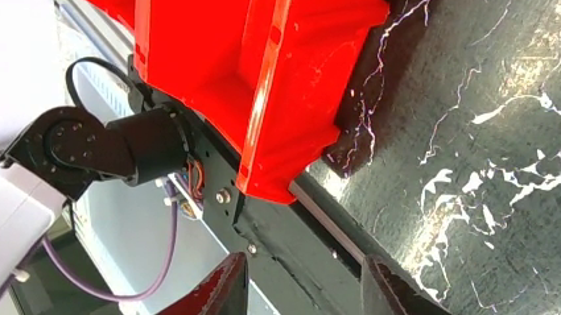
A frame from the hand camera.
[INFO] claw tip to the red plastic bin at (259,4) distance: 250 mm
